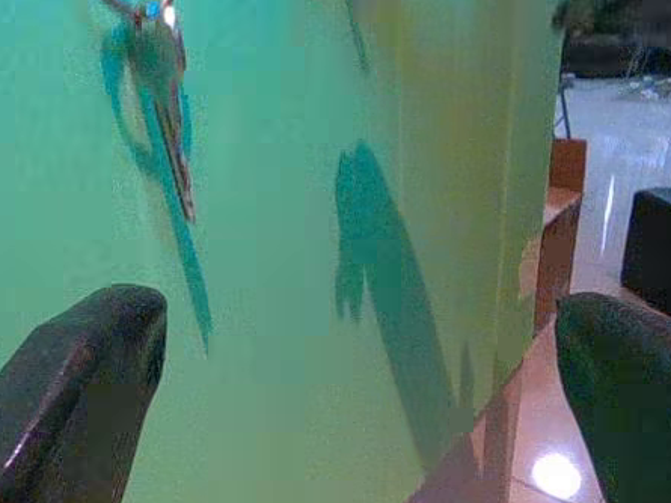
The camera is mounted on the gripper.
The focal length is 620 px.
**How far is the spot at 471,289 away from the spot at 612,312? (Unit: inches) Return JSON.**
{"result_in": 10}

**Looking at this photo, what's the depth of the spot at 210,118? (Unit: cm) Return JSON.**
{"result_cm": 17}

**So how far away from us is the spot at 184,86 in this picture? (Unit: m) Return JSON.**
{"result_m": 0.16}

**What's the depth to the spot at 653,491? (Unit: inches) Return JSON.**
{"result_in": 3}

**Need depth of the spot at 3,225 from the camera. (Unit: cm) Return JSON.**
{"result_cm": 13}

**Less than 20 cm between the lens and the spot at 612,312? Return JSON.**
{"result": true}

